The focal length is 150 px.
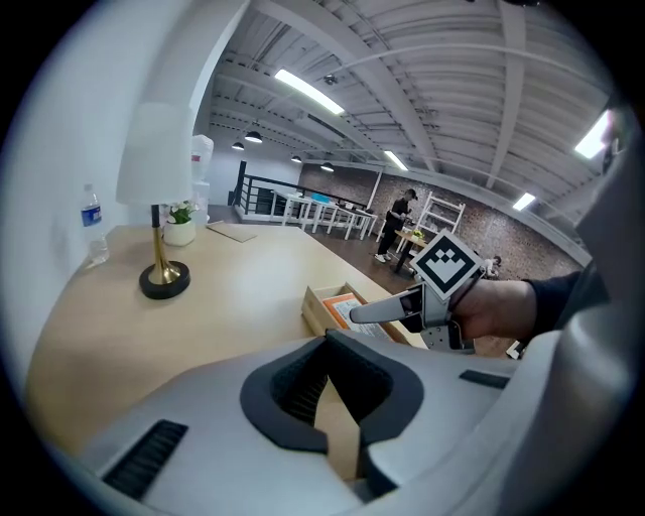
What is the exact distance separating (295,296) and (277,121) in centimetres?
517.0

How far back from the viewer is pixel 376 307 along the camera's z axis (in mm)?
199

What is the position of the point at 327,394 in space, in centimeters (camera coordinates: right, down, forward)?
(0.5, 22.7, 20.2)

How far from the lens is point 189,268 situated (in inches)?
13.59

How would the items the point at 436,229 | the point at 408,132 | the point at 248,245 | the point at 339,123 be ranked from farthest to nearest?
1. the point at 436,229
2. the point at 339,123
3. the point at 408,132
4. the point at 248,245

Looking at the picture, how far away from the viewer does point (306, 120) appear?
3317 mm

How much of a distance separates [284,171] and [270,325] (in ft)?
21.826

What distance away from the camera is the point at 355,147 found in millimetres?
4330

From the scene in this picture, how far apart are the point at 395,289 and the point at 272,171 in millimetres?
5855

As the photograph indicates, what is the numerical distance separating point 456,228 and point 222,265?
5.030m

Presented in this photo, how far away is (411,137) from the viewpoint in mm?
2324

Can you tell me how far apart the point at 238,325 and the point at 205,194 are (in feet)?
5.312

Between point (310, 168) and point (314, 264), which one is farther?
point (310, 168)

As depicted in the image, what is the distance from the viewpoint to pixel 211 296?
0.298 metres

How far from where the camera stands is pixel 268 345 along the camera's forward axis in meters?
0.251

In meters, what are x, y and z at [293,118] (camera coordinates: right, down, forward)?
(-0.840, -3.911, 3.334)

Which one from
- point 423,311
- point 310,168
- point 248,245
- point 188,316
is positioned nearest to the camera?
point 423,311

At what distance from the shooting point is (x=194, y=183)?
1.123 meters

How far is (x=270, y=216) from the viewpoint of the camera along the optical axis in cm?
349.4

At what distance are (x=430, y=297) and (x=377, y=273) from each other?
114.28 inches

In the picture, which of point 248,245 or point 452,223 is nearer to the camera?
point 248,245

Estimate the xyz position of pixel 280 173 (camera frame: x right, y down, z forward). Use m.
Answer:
(-1.741, -3.398, 5.570)

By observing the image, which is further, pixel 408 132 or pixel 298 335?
pixel 408 132
